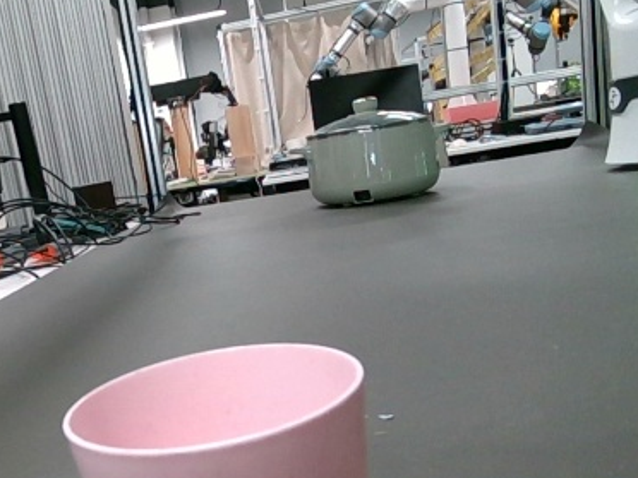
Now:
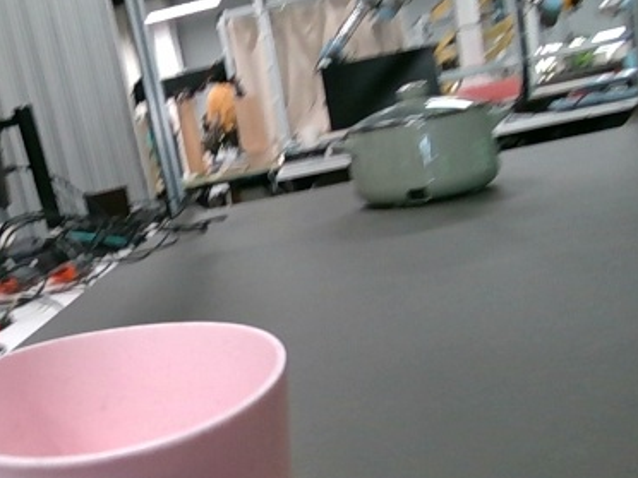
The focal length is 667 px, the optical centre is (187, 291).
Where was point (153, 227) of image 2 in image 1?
[135, 219]
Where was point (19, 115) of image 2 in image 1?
[14, 110]
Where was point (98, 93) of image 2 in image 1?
[95, 96]
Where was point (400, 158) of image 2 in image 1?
[349, 163]
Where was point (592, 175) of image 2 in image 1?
[515, 185]
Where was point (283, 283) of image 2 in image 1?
[226, 259]
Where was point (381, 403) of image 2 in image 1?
[259, 329]
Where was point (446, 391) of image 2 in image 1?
[308, 321]
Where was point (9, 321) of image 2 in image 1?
out of view
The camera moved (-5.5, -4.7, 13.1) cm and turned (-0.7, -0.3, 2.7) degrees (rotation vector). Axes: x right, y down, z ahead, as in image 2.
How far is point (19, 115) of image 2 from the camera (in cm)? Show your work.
Same point in image 1: (14, 110)
Lens distortion: small
Corrected for the turn = (14, 110) rotated by (0.7, 0.3, -2.7) degrees = (9, 110)
Disparity in x = 9 − 19 = -10 px
Pixels from centre = 9 − 187 = -178 px
Depth = (focal length × move right − pixels from centre × move ahead) ÷ disparity = (667 × (-5.5) − (-178) × 13.1) ÷ (-10) = (-3668.5 − (-2331.8)) ÷ (-10) = -1336.7 ÷ (-10) = 133.7 cm
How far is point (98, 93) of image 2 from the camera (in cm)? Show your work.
Same point in image 1: (95, 96)
Lens distortion: small
Corrected for the turn = (95, 96) rotated by (0.7, 0.3, -2.7) degrees = (89, 92)
Disparity in x = 89 − 98 = -9 px, too small to triangulate
Estimated depth ≈ 282.8 cm
